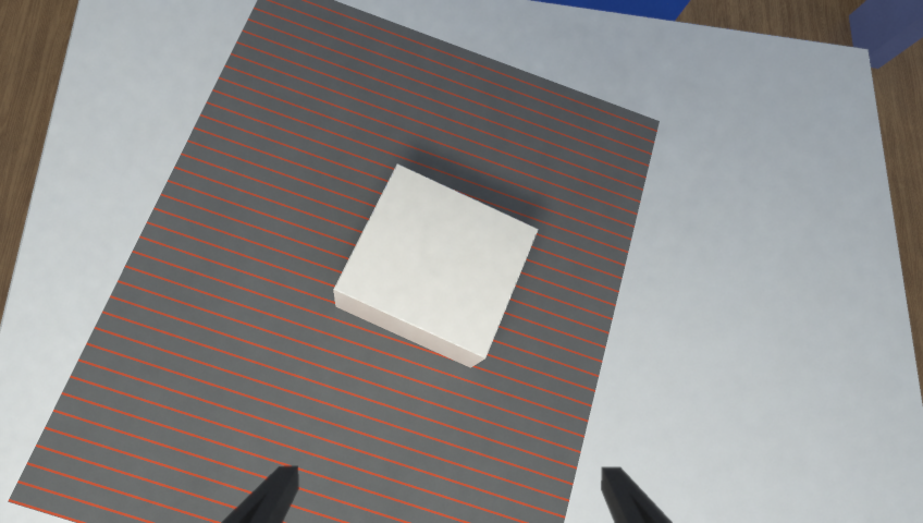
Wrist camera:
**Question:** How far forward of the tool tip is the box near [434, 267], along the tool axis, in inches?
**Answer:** 9.8

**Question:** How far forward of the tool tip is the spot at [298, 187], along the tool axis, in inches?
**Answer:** 12.2

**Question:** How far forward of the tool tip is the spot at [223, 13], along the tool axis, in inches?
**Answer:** 14.0

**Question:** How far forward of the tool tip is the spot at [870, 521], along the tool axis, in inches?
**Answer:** 10.9

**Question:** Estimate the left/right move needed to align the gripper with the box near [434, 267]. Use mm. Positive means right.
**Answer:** -14

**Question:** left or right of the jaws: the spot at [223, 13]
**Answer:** left

